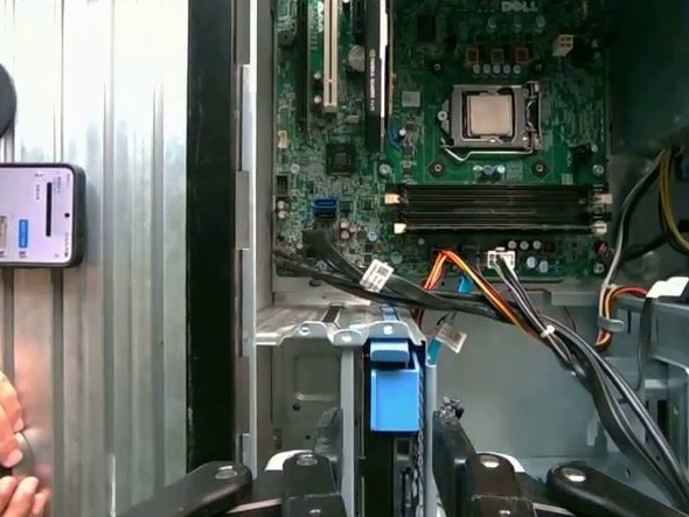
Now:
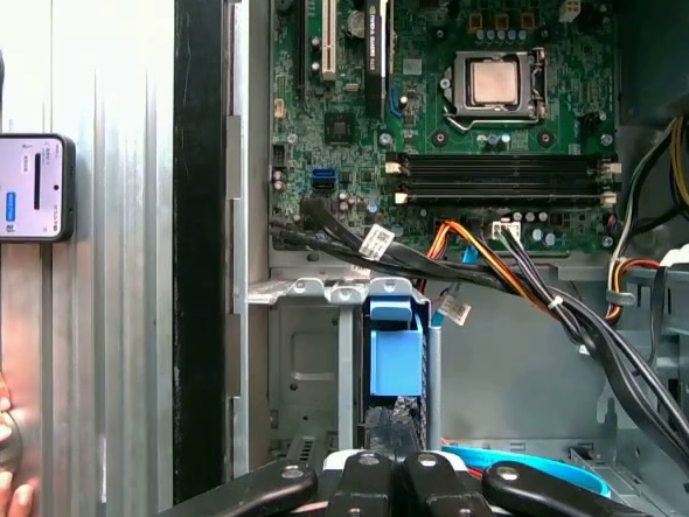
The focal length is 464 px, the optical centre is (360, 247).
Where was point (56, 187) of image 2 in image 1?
[67, 214]
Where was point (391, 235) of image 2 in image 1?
[390, 269]
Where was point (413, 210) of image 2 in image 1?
[412, 238]
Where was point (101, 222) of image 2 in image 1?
[110, 247]
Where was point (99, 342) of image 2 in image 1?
[109, 363]
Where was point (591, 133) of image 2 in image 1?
[583, 163]
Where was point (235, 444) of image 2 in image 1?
hidden
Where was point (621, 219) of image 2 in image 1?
[612, 247]
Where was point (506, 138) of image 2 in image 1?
[501, 168]
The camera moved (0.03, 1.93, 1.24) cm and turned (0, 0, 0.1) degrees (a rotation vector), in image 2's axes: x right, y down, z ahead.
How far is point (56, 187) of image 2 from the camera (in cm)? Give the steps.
Match in image 1: (67, 214)
Lens distortion: small
Without the rotation = (67, 214) rotated by (0, 0, -0.1) degrees = (67, 215)
Shift in y = 215 - 187 = 28 px
Pixels from centre = 215 - 247 = -32 px
Depth = (focal length × move down - pixels from centre × move ahead) / shift = (464 × 1.93 - (-32) × 1.24) / 28 = (895.52 - (-39.68)) / 28 = 935.2 / 28 = 33.4 cm
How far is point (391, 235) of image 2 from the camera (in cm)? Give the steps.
Match in image 1: (390, 269)
Lens distortion: small
Without the rotation = (390, 269) rotated by (0, 0, -0.1) degrees = (390, 269)
Shift in y = 269 - 235 = 34 px
Pixels from centre = 269 - 247 = 22 px
Depth = (focal length × move down - pixels from centre × move ahead) / shift = (464 × 1.93 - 22 × 1.24) / 34 = (895.52 - 27.28) / 34 = 868.24 / 34 = 25.5 cm
